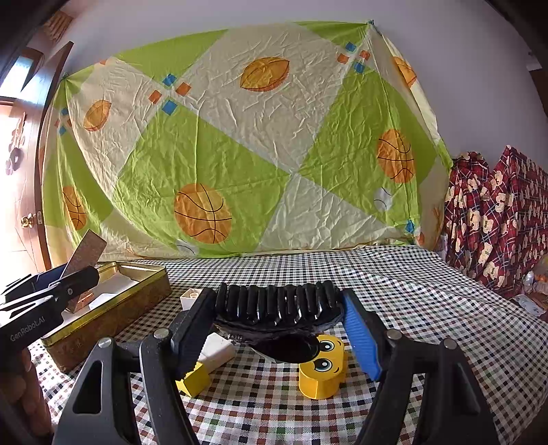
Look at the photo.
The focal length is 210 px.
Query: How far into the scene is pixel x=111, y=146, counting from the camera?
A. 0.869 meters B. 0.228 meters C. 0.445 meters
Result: C.
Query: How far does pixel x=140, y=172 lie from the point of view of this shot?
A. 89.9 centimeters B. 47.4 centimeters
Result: B.
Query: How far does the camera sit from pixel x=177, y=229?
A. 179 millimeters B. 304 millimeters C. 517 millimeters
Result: C.
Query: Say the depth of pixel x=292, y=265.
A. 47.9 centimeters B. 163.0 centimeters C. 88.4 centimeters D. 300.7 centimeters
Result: A.
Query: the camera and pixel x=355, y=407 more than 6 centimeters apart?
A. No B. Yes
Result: B.
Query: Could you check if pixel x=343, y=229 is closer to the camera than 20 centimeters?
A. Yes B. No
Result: B.
